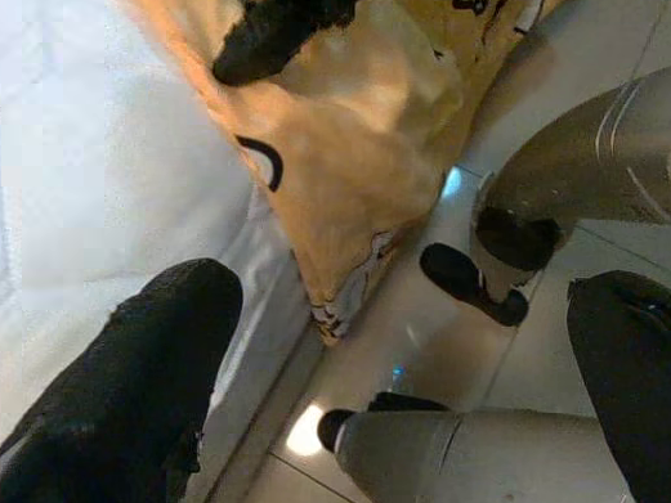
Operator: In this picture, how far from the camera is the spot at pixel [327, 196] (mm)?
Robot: 322mm.
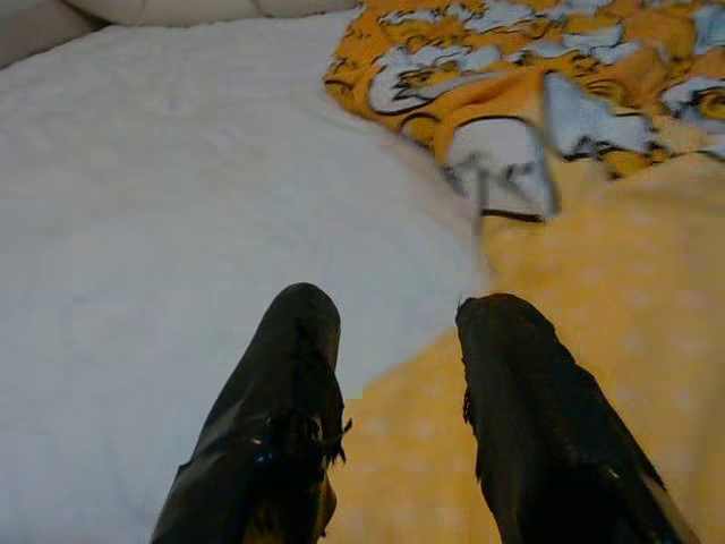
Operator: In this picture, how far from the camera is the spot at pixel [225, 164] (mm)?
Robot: 535mm.
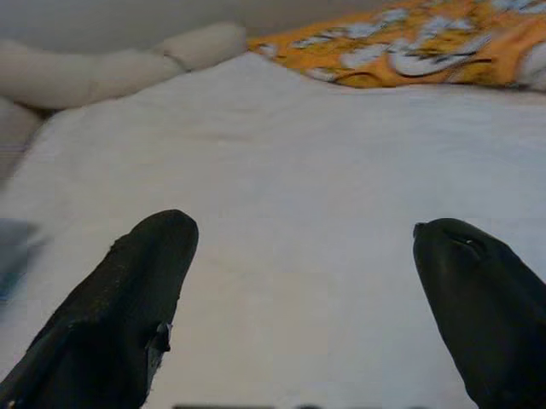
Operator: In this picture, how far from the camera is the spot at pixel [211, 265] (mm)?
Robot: 399mm.
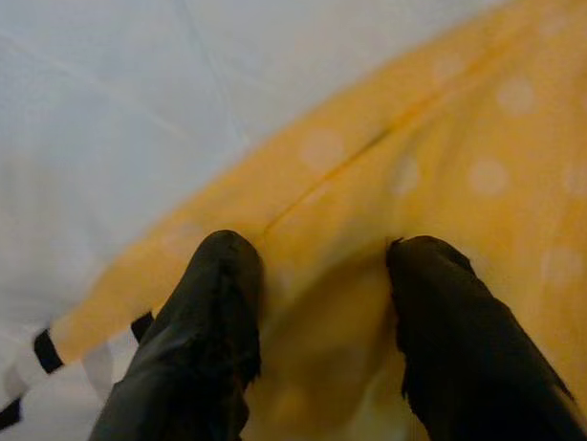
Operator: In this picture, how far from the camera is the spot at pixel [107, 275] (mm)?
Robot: 110mm.
